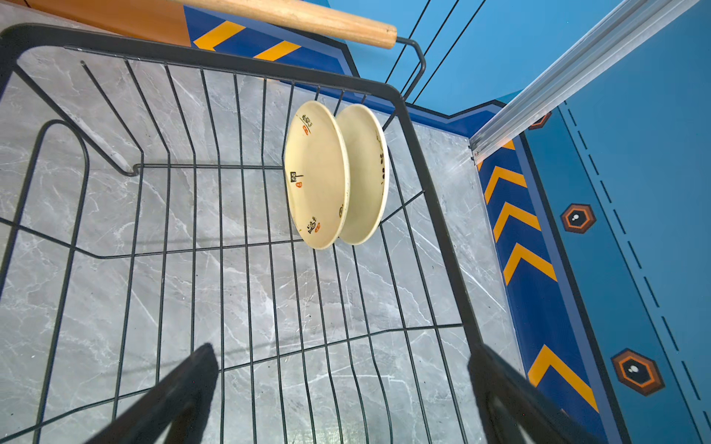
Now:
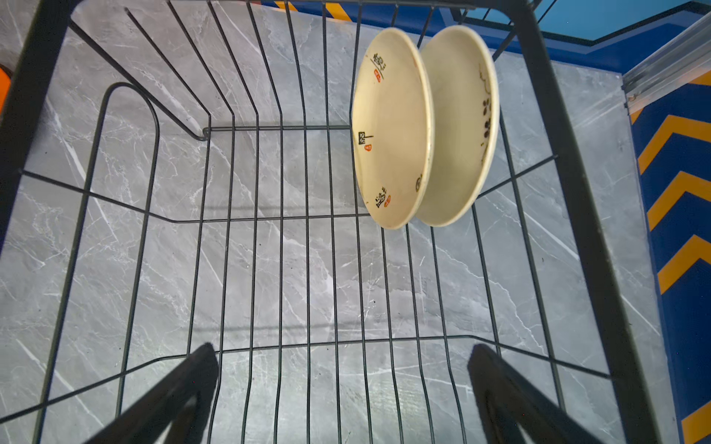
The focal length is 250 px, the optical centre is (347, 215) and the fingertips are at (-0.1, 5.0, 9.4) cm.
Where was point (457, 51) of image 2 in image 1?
[361, 120]
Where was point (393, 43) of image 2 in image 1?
[316, 110]
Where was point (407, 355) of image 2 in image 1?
[340, 359]
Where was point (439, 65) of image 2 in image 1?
[349, 128]
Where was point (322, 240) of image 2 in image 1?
[260, 266]
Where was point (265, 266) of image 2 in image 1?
[202, 296]
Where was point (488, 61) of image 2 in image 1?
[380, 131]
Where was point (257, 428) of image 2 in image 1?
out of view
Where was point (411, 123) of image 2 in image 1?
[332, 166]
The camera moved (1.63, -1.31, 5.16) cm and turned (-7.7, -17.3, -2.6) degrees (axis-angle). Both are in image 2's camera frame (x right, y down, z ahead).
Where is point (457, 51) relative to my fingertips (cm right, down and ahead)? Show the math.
Match in image 1: (361, 120)
Lens distortion: small
With the camera's turn undone = (361, 120) rotated by (7.7, 17.3, 2.6) degrees = (450, 73)
Shift in y = 73 − 51 = 22 px
Pixels from centre = 73 − 215 = -142 px
Depth = (focal length × move down − pixels from centre × move ahead) / shift = (250 × (-1.31) − (-142) × 5.16) / 22 = (-327.5 − (-732.72)) / 22 = 405.22 / 22 = 18.4 cm
Right of the camera ≈ 8.2 cm
Down from the camera ≈ -11.3 cm
From the fingertips = (right, down, depth) − fingertips = (8.2, -11.3, 18.4) − (-0.1, 5.0, 9.4) = (8.3, -16.3, 9.0) cm
Would the fingertips close on that exact spot? no
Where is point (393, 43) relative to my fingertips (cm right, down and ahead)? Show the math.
Match in image 1: (316, 110)
Lens distortion: small
With the camera's turn undone = (316, 110) rotated by (7.7, 17.3, 2.6) degrees = (399, 66)
Shift in y = 66 − 43 = 23 px
Pixels from centre = 66 − 215 = -149 px
Depth = (focal length × move down − pixels from centre × move ahead) / shift = (250 × (-1.31) − (-149) × 5.16) / 23 = (-327.5 − (-768.84)) / 23 = 441.34 / 23 = 19.2 cm
Right of the camera ≈ 3.6 cm
Down from the camera ≈ -12.4 cm
From the fingertips = (right, down, depth) − fingertips = (3.6, -12.4, 19.2) − (-0.1, 5.0, 9.4) = (3.7, -17.4, 9.8) cm
Would the fingertips close on that exact spot? no
